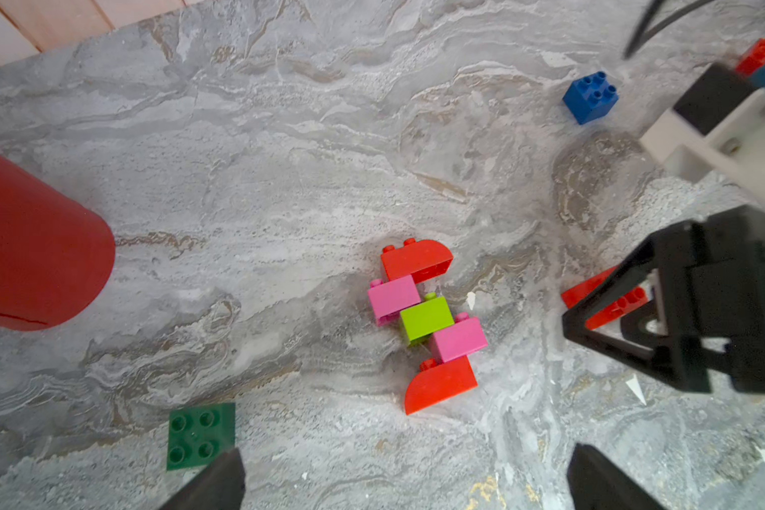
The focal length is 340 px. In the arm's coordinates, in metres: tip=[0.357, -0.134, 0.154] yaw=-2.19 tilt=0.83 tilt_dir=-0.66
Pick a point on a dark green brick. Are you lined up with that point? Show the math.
Dark green brick: at (201, 434)
Where the gripper would land, going straight down: (397, 432)
Gap right in the image ~ -0.117 m
Gap up in the image ~ 0.000 m
Image right, in the arm's axes = (cos(yaw), sin(yaw)) = (cos(-2.19), sin(-2.19)) = (-0.580, -0.814)
Image up, in the arm's axes = (-sin(yaw), cos(yaw)) = (0.814, -0.580)
Move = gap right * image right + gap up * image up = -0.117 * (-0.580, -0.814) + 0.000 * (0.814, -0.580) = (0.068, 0.095) m
Target = tip + move = (0.357, -0.134) + (0.068, 0.095) = (0.425, -0.039) m
Length of the move = sqrt(0.068**2 + 0.095**2) = 0.117 m
Lined up (within 0.02 m)? 0.117 >= 0.02, so no
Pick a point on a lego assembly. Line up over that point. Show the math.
Lego assembly: at (425, 322)
Where the gripper would land, going straight down: (397, 432)
Gap right in the image ~ 0.018 m
Gap up in the image ~ 0.062 m
Image right, in the arm's axes = (cos(yaw), sin(yaw)) = (cos(-2.19), sin(-2.19)) = (-0.580, -0.814)
Image up, in the arm's axes = (-sin(yaw), cos(yaw)) = (0.814, -0.580)
Move = gap right * image right + gap up * image up = 0.018 * (-0.580, -0.814) + 0.062 * (0.814, -0.580) = (0.040, -0.051) m
Target = tip + move = (0.357, -0.134) + (0.040, -0.051) = (0.397, -0.185) m
Length of the move = sqrt(0.040**2 + (-0.051)**2) = 0.065 m
Lined up before moving (within 0.02 m)? 0.065 >= 0.02, so no
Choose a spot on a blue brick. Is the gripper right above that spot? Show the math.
Blue brick: at (591, 95)
Where the gripper would land, going straight down: (397, 432)
Gap right in the image ~ 0.169 m
Gap up in the image ~ 0.253 m
Image right, in the arm's axes = (cos(yaw), sin(yaw)) = (cos(-2.19), sin(-2.19)) = (-0.580, -0.814)
Image up, in the arm's axes = (-sin(yaw), cos(yaw)) = (0.814, -0.580)
Move = gap right * image right + gap up * image up = 0.169 * (-0.580, -0.814) + 0.253 * (0.814, -0.580) = (0.108, -0.284) m
Target = tip + move = (0.357, -0.134) + (0.108, -0.284) = (0.465, -0.418) m
Length of the move = sqrt(0.108**2 + (-0.284)**2) = 0.304 m
Lined up (within 0.02 m)? 0.304 >= 0.02, so no
